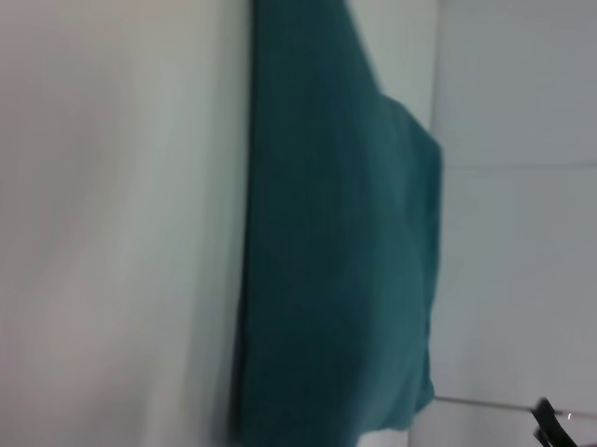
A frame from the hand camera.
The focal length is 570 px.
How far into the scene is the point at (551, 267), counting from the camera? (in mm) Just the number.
822

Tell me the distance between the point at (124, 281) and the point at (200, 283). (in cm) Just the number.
4.5

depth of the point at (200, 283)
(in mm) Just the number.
212

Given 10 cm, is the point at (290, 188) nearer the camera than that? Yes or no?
No.

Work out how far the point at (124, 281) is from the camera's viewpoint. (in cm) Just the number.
17.0

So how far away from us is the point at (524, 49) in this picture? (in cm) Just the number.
99.4

